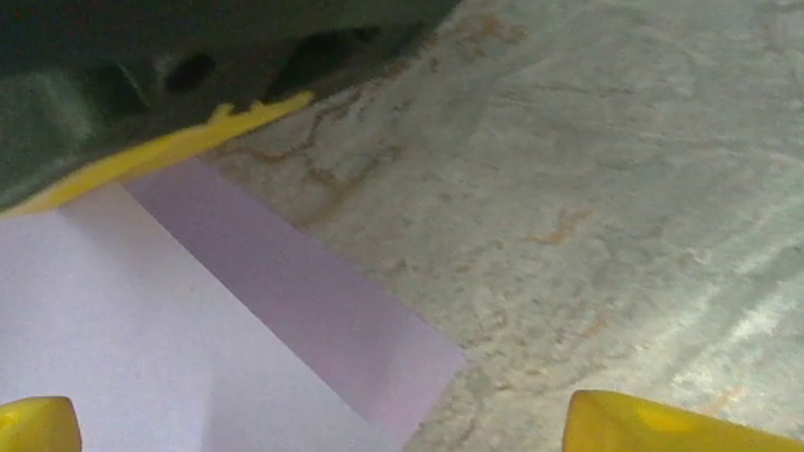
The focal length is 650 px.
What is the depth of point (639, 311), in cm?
13.6
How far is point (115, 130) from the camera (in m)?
0.07
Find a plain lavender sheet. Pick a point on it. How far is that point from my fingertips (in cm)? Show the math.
Where the fingertips would meet: pixel (318, 431), depth ≈ 9.3 cm
Plain lavender sheet: pixel (390, 364), depth ≈ 14.2 cm
Forward = object depth − fingertip depth = 14.2 − 9.3 = 4.9 cm
Right of the fingertips ≈ 1.7 cm
Down from the fingertips ≈ 0.4 cm
Total distance = √(forward² + right² + down²) = √(4.9² + 1.7² + 0.4²) = 5.2 cm
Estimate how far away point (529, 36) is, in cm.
14.7
